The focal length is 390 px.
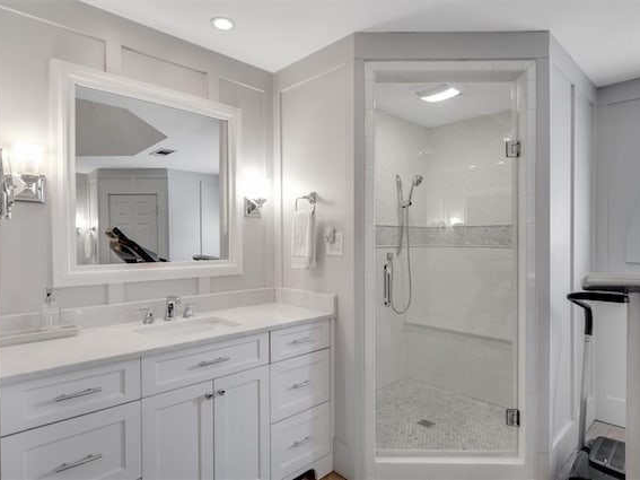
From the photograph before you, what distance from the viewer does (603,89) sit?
117 inches

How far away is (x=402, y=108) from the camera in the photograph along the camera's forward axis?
2.42 meters

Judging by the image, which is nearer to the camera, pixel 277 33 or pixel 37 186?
pixel 37 186

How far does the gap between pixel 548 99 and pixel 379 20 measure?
1027 mm

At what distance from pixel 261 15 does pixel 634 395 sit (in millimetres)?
2489

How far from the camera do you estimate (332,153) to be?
2399 mm

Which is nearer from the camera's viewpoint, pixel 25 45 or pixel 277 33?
pixel 25 45

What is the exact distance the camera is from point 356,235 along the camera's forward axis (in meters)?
2.26

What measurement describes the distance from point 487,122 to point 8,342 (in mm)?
2670

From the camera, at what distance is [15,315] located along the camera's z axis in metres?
1.74

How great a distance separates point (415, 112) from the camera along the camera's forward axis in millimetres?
2450

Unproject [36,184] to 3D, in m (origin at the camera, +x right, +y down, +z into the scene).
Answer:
(-1.29, -0.25, 1.78)

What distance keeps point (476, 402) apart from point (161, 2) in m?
2.89

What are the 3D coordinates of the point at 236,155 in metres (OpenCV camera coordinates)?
(-0.55, -0.55, 2.56)

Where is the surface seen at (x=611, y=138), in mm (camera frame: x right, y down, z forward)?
(2171, -757, 2942)

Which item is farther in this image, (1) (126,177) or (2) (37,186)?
(1) (126,177)

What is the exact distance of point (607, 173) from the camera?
2.95 metres

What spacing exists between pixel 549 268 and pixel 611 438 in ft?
4.55

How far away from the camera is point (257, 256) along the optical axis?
272cm

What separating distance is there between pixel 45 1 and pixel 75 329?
1537mm

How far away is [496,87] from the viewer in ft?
7.61
